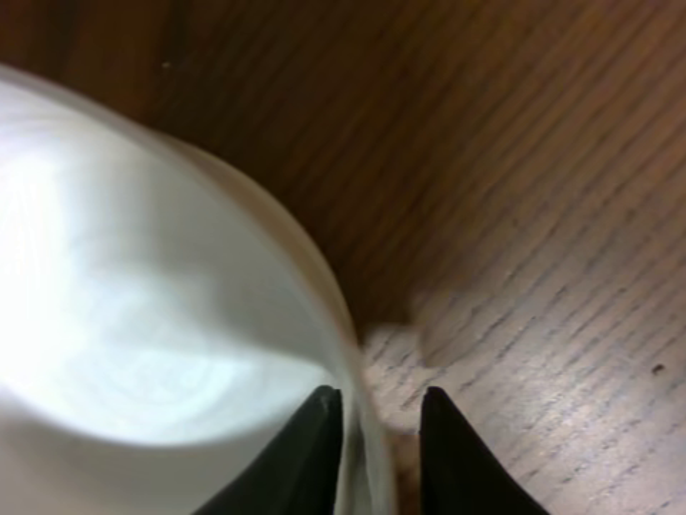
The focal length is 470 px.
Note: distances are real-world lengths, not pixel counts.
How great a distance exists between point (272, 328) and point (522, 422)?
2.46 inches

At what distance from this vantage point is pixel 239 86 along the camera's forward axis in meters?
0.094

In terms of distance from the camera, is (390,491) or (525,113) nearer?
(525,113)

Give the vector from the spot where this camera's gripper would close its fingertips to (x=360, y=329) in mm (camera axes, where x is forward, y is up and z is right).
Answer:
(11, 18, -2)

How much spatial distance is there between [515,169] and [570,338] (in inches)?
1.56

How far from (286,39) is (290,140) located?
1.9 cm

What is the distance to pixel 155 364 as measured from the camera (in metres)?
0.111

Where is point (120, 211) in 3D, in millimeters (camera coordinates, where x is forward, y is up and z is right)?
(99, 10, -46)

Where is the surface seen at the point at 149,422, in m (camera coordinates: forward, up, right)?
(0.116, -0.040, -0.047)

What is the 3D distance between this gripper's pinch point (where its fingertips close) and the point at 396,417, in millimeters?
18

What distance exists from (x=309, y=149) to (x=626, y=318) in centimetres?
7.7

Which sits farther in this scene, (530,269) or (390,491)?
(390,491)

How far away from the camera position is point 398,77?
8.9 centimetres

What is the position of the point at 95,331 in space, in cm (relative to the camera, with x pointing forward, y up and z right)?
(11.0, -1.7, -5.7)

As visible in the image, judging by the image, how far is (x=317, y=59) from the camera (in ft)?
0.296

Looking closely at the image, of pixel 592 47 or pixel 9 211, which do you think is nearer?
pixel 592 47

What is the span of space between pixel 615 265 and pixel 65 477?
14.2 cm

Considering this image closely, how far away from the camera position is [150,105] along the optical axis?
3.84 inches

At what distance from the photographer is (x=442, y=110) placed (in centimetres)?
8.9

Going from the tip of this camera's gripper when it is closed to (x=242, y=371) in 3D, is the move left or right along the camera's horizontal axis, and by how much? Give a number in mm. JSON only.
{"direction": "left", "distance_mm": 29}

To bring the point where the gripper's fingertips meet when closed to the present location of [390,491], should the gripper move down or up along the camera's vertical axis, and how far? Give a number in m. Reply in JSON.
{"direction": "down", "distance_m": 0.025}

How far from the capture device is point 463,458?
0.221 feet

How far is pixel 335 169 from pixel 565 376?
6.9 cm

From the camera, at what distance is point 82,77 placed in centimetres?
9.8

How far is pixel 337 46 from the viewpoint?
0.089 metres
